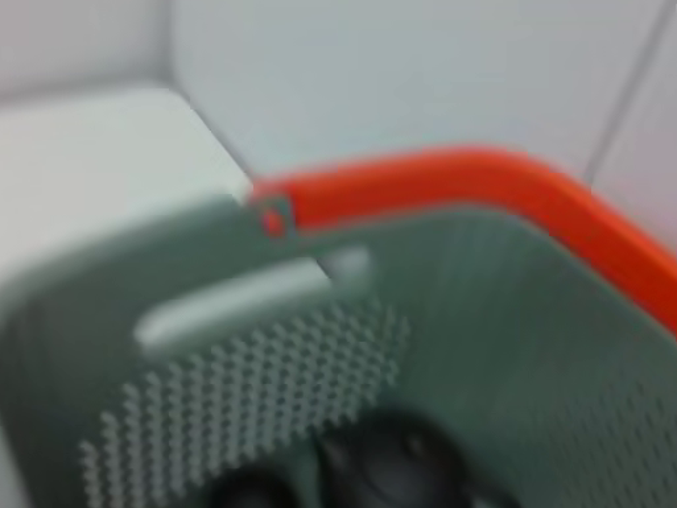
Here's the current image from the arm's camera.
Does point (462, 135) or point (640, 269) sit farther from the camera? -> point (462, 135)
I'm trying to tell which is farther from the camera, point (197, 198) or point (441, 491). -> point (197, 198)
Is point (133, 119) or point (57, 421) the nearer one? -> point (57, 421)
